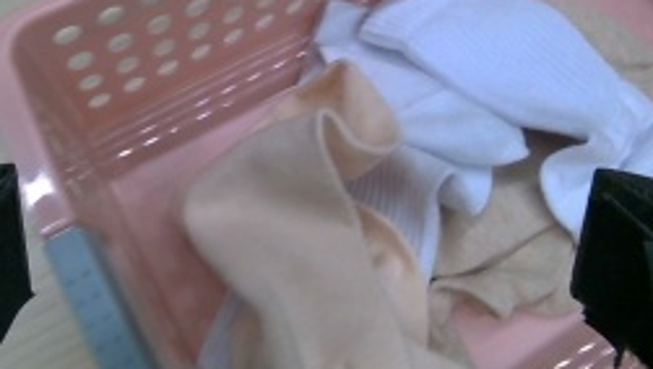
1. What's the distance from my viewpoint to the surface at column 27, row 100?
approximately 0.146 m
2. Looking at this photo, what's the depth of the pink perforated basket at column 126, row 79?
approximately 0.206 m
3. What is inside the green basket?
The basket is pink; it holds socks.
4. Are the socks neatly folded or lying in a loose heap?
They are lying in a loose, crumpled heap.
5. Checking: how far is the surface at column 256, row 53 from my camera right now?
approximately 0.244 m
6. Find the real distance, not the image one, between the surface at column 365, row 224 and the pink perforated basket at column 126, row 79.
approximately 0.106 m
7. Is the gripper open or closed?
The gripper is open, with its two jaws far apart.
